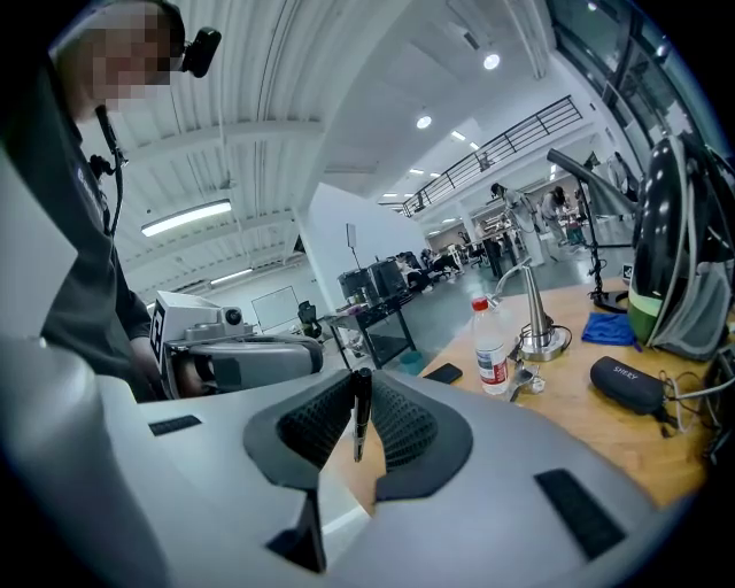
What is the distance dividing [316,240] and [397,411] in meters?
3.290

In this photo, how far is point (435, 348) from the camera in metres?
1.795

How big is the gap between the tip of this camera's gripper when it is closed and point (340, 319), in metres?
1.788

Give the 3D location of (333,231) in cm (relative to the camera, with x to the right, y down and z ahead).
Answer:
(-65.4, -119.0, 329.9)

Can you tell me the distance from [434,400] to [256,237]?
4.368 metres

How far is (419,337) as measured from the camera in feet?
7.203

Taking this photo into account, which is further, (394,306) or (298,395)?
(394,306)

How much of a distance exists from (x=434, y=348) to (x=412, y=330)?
0.671 m

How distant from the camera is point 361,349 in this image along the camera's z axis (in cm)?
215.6

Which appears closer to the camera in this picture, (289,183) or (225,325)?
(225,325)

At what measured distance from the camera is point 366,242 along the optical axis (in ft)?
12.277

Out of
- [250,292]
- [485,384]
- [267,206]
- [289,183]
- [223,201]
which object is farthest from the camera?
[250,292]

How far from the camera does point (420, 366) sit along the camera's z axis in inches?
59.41

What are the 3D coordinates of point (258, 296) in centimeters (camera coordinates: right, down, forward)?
(-296.4, 14.8, 433.7)

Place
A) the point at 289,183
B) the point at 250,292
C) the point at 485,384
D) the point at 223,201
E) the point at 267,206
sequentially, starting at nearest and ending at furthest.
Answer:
the point at 485,384 < the point at 223,201 < the point at 289,183 < the point at 267,206 < the point at 250,292

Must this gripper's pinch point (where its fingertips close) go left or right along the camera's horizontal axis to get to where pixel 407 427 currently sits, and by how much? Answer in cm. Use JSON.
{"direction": "right", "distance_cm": 2.6}

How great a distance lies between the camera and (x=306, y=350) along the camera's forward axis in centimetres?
10.6

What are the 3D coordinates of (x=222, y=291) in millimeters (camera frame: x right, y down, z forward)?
(-3992, -11, 3993)

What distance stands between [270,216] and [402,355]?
10.601ft

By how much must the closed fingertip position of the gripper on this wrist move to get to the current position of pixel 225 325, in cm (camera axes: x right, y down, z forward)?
(-14.0, -1.8, 4.3)

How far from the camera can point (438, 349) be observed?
175.1 centimetres

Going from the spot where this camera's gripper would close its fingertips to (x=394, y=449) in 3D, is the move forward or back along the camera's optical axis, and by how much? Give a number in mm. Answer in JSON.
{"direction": "back", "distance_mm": 32}

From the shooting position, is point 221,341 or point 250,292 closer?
point 221,341

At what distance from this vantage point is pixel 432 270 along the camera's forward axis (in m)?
4.276

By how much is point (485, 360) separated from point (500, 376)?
56mm

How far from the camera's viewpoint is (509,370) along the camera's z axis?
35.4cm
